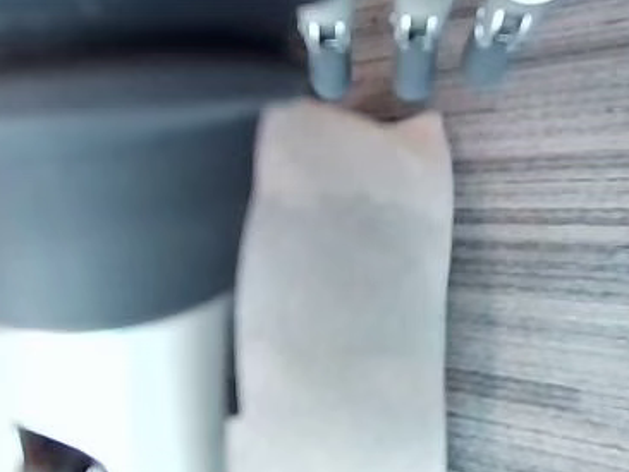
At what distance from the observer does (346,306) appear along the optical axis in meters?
0.35

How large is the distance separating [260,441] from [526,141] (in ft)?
1.09

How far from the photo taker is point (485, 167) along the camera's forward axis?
18.45 inches

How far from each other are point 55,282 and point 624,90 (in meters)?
0.47

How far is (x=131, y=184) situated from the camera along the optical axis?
0.07 m

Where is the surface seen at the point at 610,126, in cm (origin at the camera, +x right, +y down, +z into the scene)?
(24.5, -9.1, 41.8)

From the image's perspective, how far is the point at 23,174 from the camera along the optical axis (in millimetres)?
66

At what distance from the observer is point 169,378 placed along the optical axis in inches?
3.59

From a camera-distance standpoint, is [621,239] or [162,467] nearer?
[162,467]

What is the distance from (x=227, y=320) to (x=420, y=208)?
34.3 cm

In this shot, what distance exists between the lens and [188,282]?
0.08m

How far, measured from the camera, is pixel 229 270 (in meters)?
0.09

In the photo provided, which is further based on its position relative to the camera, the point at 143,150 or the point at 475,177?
the point at 475,177

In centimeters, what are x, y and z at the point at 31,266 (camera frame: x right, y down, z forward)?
(-4.1, 0.4, 7.6)

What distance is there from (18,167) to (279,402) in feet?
0.87

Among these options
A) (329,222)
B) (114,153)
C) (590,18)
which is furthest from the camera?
(590,18)

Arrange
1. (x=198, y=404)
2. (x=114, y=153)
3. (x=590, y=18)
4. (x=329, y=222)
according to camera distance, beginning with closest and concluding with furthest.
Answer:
(x=114, y=153) → (x=198, y=404) → (x=329, y=222) → (x=590, y=18)

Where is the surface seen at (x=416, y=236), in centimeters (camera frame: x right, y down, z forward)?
(8.2, 0.0, 41.7)

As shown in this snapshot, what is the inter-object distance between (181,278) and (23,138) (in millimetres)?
31

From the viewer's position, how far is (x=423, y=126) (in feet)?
1.51

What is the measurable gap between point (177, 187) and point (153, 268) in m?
0.01

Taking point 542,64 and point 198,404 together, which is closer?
point 198,404

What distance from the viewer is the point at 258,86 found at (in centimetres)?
6.5
